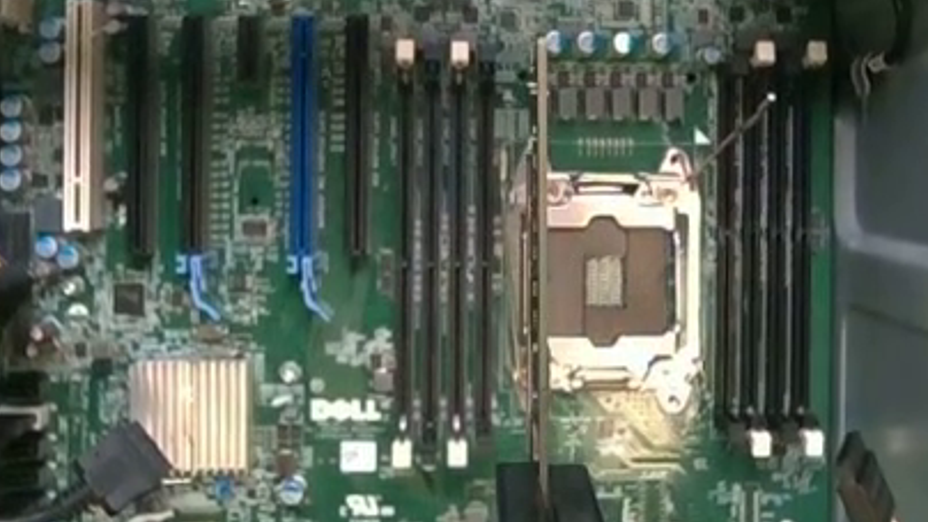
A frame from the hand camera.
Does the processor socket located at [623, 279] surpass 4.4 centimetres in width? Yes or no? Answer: yes
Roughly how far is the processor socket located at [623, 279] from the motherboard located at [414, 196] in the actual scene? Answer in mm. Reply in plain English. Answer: In the real scene, the processor socket located at [623, 279] and the motherboard located at [414, 196] are separated by 88 millimetres, point to point.
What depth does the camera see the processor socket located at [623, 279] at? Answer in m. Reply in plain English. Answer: The processor socket located at [623, 279] appears at a camera distance of 0.353 metres.
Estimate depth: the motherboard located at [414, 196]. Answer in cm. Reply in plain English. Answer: The range from the camera to the motherboard located at [414, 196] is 35.0 centimetres.
